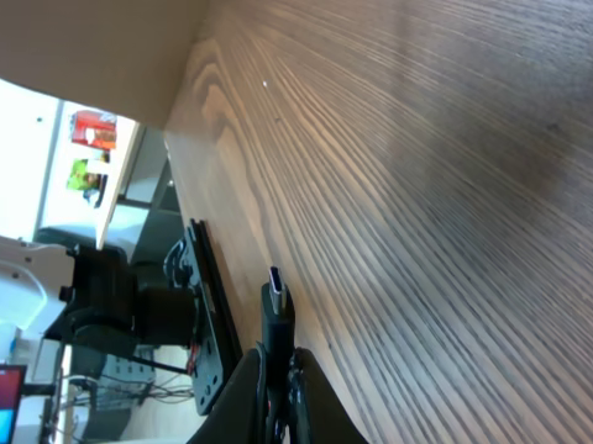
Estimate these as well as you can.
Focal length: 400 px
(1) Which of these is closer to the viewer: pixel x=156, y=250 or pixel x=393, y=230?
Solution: pixel x=393, y=230
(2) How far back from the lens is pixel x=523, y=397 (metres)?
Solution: 0.174
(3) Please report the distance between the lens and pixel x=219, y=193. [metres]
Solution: 0.511
